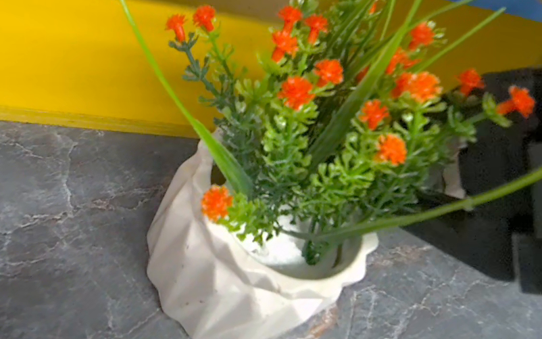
Is the point at 124,162 more in the foreground than the point at 323,30?

No

What depth does the camera see the point at 324,138 at? Use a full sentence.

The point at 324,138 appears at a camera distance of 14.8 cm.

Are the camera and the point at 242,270 less than 50 cm apart?

Yes

How far away from the viewer does the point at 346,61 sit? Use a full sentence.

The point at 346,61 appears at a camera distance of 15.4 cm.

Let me know whether the point at 341,69 is farther from the camera than 20 cm.

No

I want to know how far the point at 310,113 is from the camera. Use a full sentence.

The image puts the point at 310,113 at a depth of 13.4 cm.

Can you measure the point at 341,69 to the point at 310,113? Use a full sentence.

As the crow flies, the point at 341,69 to the point at 310,113 is 1.7 cm.

